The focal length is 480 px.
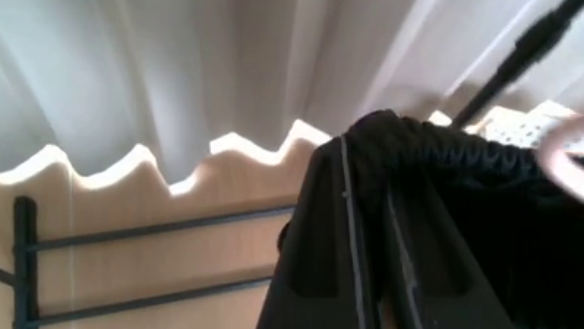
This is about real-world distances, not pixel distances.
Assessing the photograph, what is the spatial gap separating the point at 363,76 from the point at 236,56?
272mm

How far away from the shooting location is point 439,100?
1215mm

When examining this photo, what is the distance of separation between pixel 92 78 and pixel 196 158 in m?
0.361

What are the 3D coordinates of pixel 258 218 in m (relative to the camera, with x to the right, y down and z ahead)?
(-0.086, 0.141, 1.251)

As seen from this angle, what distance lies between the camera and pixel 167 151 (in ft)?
3.637

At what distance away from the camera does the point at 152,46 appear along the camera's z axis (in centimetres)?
81.0

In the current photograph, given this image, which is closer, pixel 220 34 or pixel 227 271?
pixel 220 34

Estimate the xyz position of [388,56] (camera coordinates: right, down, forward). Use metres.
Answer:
(0.193, -0.216, 0.952)

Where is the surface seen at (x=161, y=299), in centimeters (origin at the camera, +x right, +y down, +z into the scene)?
(-30.2, 31.4, 113.1)

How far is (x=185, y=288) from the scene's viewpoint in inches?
45.35

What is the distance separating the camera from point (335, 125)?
4.109 ft

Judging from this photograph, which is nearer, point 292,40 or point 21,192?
point 292,40

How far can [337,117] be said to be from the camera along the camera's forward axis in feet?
4.046

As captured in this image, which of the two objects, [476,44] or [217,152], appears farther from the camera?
[217,152]

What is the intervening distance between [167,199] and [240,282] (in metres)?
0.287

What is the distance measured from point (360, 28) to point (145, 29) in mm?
390

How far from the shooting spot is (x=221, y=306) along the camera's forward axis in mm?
1144

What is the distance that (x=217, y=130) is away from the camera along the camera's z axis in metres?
1.229

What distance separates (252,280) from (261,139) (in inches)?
14.21

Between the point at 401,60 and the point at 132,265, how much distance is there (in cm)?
79.9

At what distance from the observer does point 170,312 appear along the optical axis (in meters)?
1.124
